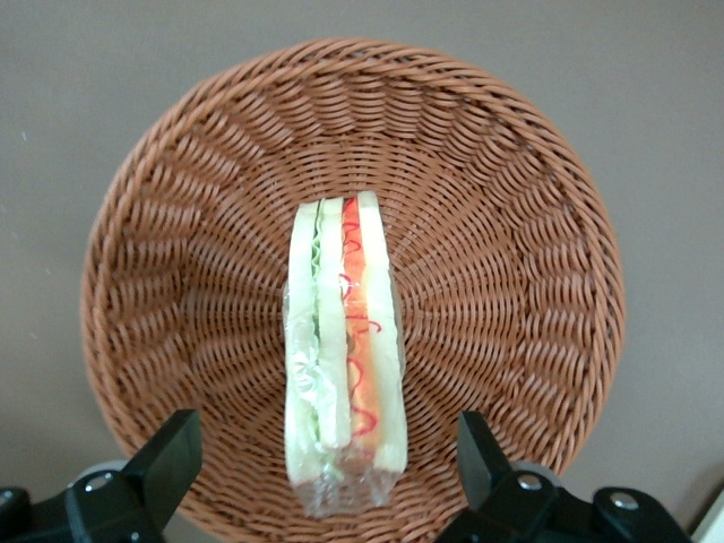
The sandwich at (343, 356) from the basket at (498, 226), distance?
0.147 m
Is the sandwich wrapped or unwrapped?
The sandwich is wrapped in clear plastic.
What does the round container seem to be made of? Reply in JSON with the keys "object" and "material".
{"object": "round container", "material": "woven wicker"}
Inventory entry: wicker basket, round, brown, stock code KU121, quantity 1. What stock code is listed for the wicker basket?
Stock code KU121
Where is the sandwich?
The sandwich is inside the round basket.
